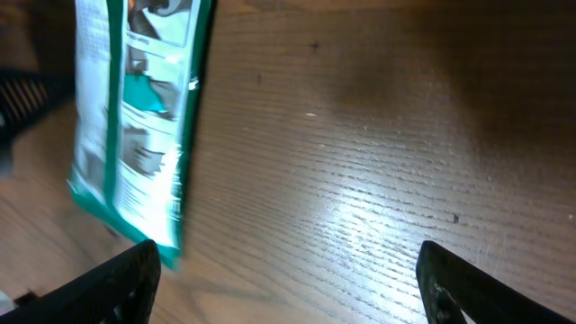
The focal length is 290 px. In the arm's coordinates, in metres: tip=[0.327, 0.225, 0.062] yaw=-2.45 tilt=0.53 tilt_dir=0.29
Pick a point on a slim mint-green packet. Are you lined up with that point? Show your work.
Slim mint-green packet: at (140, 36)
Spot straight below the gripper: (351, 198)
Offset right in the picture ≈ -0.148 m
Offset up in the picture ≈ 0.093 m
Picture right, in the arm's axes = (cos(yaw), sin(yaw)) = (cos(-2.45), sin(-2.45)) = (-0.770, -0.638)
Picture up, in the arm's axes = (-sin(yaw), cos(yaw)) = (0.638, -0.770)
Move = offset right × picture right + offset up × picture up = -0.148 × (-0.770, -0.638) + 0.093 × (0.638, -0.770) = (0.173, 0.023) m
New position = tip + move = (0.327, 0.225) + (0.173, 0.023) = (0.500, 0.248) m
Length of the move = √(0.173² + 0.023²) = 0.175 m
Lined up (within 0.02 m)? 0.175 ≥ 0.02, so no
